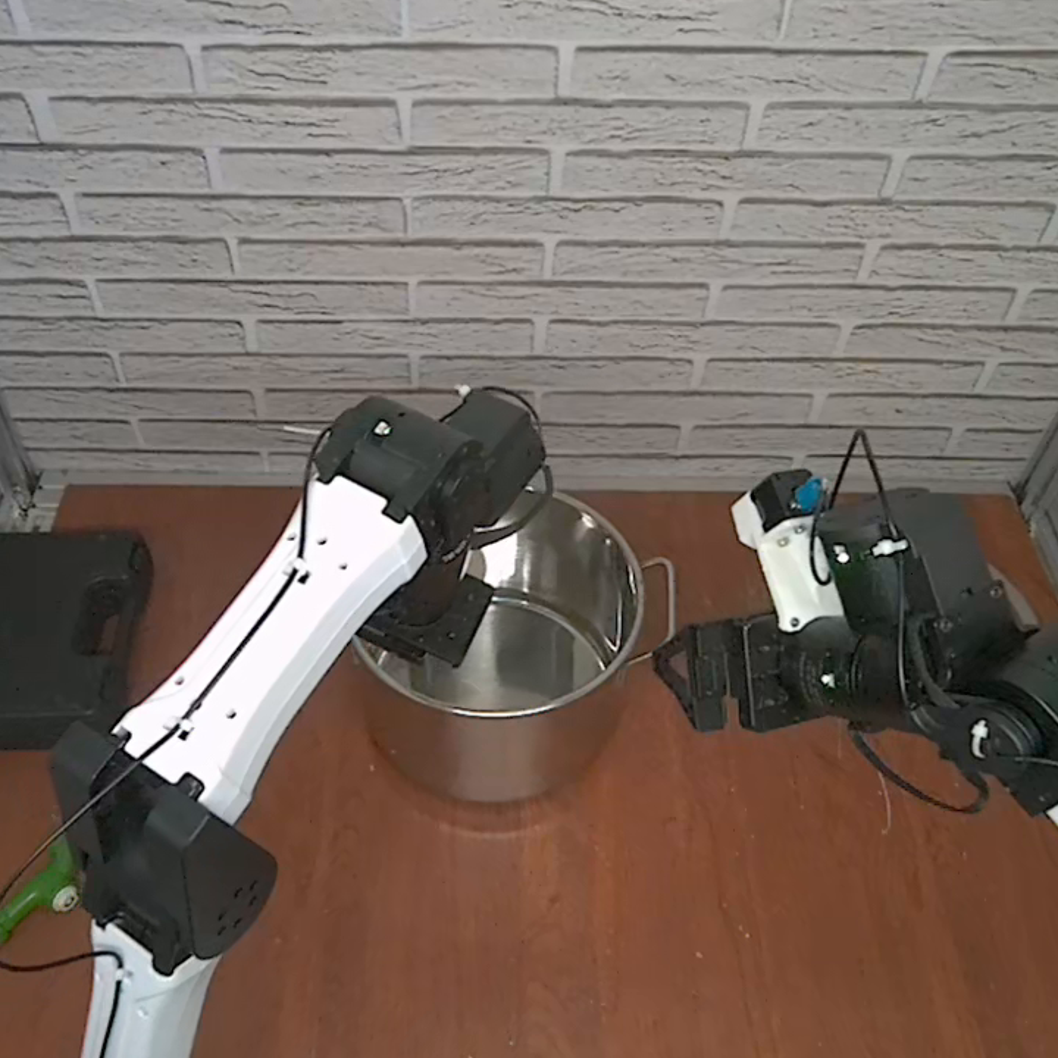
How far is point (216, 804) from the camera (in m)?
0.504
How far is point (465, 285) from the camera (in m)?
1.073
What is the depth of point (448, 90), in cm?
91.5
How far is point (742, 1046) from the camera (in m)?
0.844
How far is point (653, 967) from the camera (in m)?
0.886
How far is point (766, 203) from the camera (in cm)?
99.7
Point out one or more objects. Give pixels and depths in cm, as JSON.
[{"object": "black plastic tool case", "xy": [28, 647], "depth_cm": 101.2}]
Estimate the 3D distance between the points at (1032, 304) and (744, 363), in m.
0.288
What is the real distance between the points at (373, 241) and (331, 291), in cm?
7.1
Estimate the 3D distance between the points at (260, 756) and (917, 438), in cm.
95.6
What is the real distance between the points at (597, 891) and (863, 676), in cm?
43.6
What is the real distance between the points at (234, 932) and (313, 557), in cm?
20.3
